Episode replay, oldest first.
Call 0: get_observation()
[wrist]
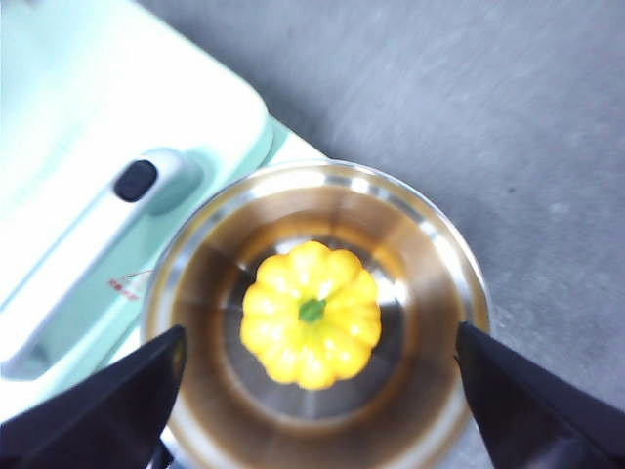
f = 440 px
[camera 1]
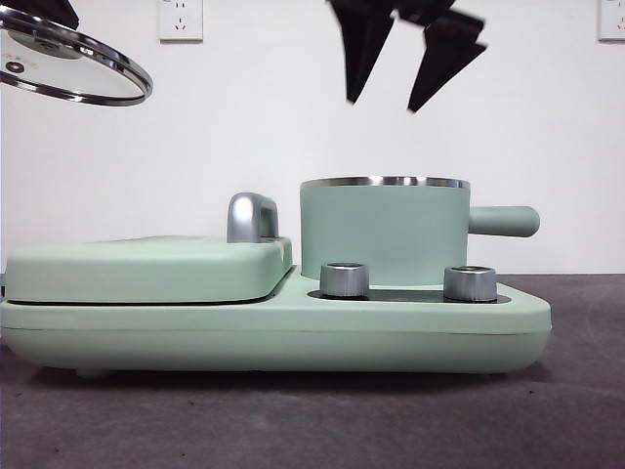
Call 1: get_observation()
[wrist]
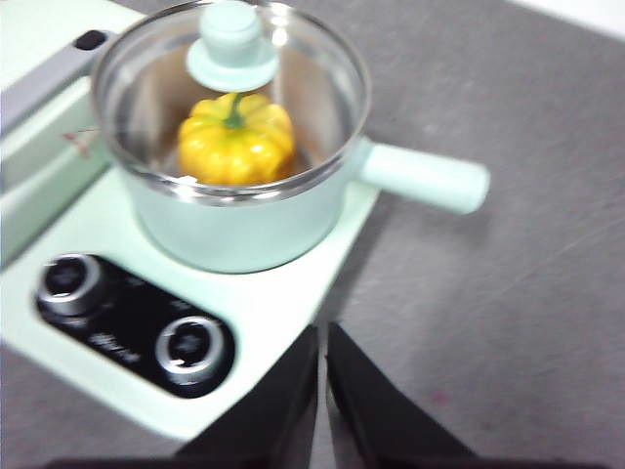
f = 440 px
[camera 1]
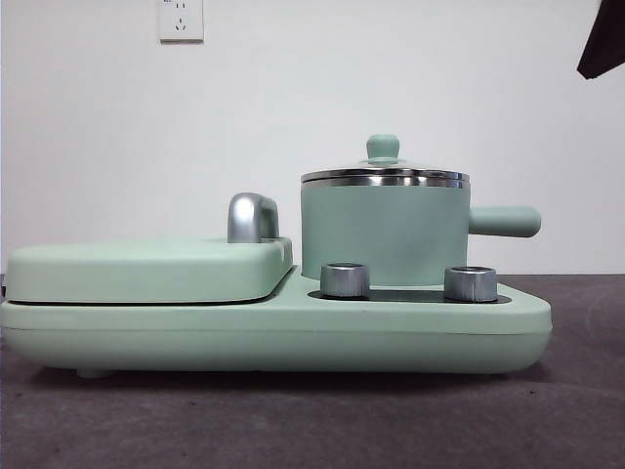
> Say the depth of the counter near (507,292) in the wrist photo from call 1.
368 mm
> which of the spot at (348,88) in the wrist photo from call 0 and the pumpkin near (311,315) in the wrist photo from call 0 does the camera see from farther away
the spot at (348,88) in the wrist photo from call 0
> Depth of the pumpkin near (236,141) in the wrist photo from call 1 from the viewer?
285 mm
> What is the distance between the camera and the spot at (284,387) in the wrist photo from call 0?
240 mm
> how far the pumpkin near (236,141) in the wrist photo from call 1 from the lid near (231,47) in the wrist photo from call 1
71 mm
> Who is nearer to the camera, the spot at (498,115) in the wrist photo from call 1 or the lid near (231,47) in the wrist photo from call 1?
the lid near (231,47) in the wrist photo from call 1
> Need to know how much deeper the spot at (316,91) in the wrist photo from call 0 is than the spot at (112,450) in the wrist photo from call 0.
279 mm
